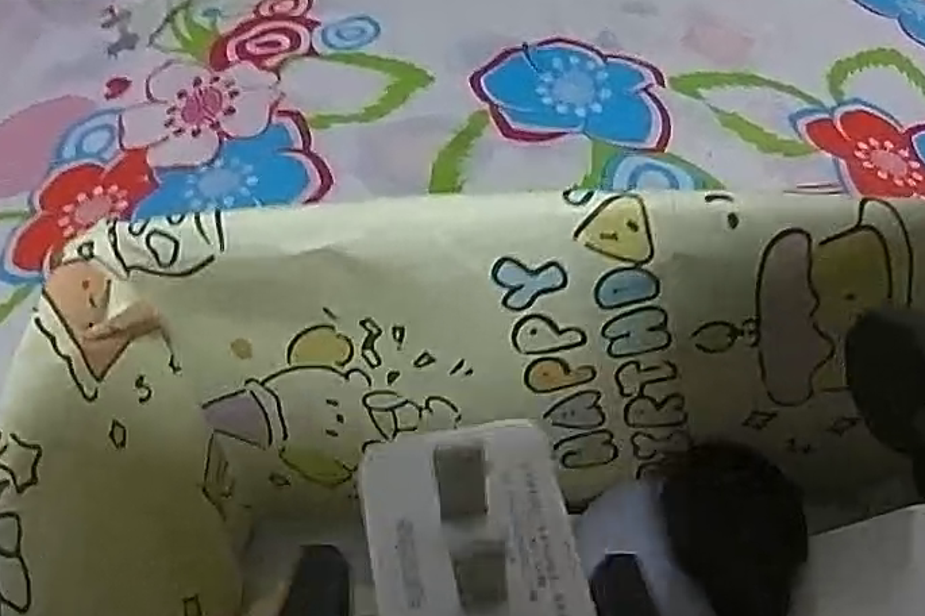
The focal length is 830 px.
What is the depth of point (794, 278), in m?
0.131
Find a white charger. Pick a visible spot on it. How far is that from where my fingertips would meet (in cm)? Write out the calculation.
Where the fingertips would meet: pixel (456, 573), depth ≈ 13.1 cm
White charger: pixel (485, 604), depth ≈ 10.1 cm
Ahead = object depth − fingertip depth = 10.1 − 13.1 = -3.0 cm
Right of the fingertips ≈ 0.4 cm
Down from the fingertips ≈ -0.4 cm
Distance = √(ahead² + right² + down²) = √((-3.0)² + 0.4² + (-0.4)²) = 3.1 cm
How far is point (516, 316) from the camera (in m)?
0.135
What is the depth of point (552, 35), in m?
0.339
